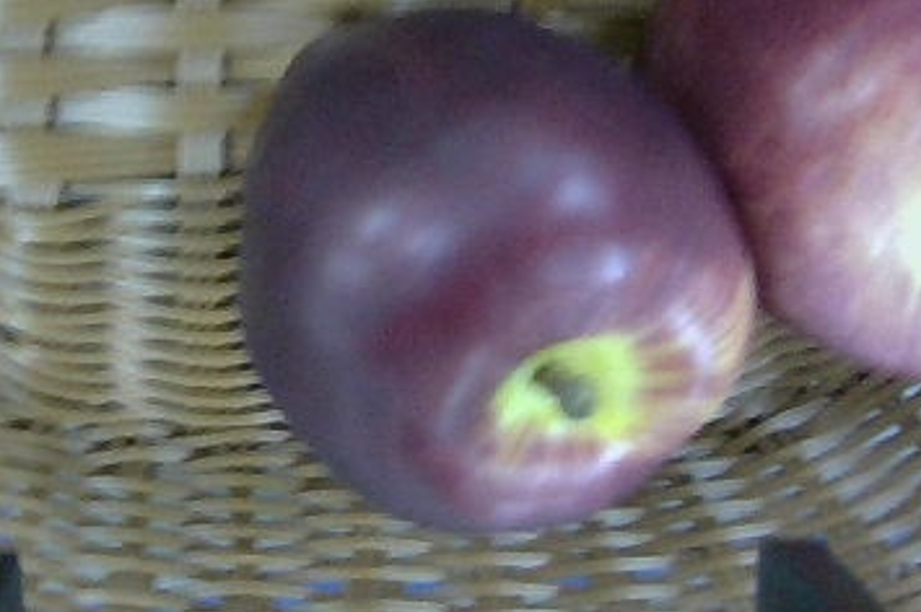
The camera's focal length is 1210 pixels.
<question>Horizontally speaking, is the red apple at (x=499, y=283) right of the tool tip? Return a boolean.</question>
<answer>true</answer>
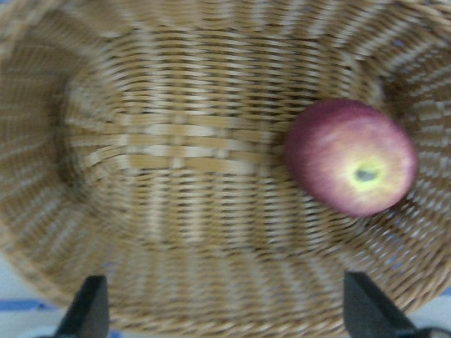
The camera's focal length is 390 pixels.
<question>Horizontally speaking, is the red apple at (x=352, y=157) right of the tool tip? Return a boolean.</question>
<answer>true</answer>
